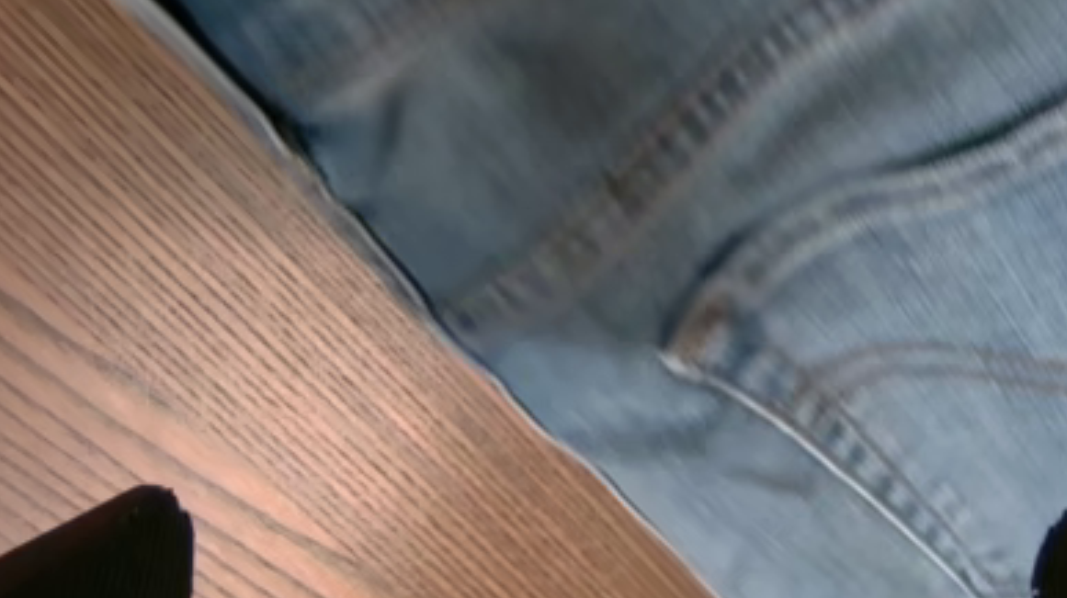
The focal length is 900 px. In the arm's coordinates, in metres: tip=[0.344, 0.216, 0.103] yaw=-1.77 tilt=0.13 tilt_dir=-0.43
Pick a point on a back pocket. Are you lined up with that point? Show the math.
Back pocket: at (1062, 321)
Where the gripper would land: (601, 215)
Gap right in the image ≈ 0.110 m
Gap up in the image ≈ -0.027 m
Image right, in the arm's axes = (cos(yaw), sin(yaw)) = (cos(-1.77), sin(-1.77)) = (-0.198, -0.980)
Image up, in the arm's axes = (-sin(yaw), cos(yaw)) = (0.980, -0.198)
Move = gap right × image right + gap up × image up = 0.110 × (-0.198, -0.980) + (-0.027) × (0.980, -0.198) = (-0.048, -0.102) m
Target = tip + move = (0.344, 0.216) + (-0.048, -0.102) = (0.296, 0.114) m
Distance to move = √((-0.048)² + (-0.102)²) = 0.113 m
Lined up (within 0.02 m)? 0.113 ≥ 0.02, so no
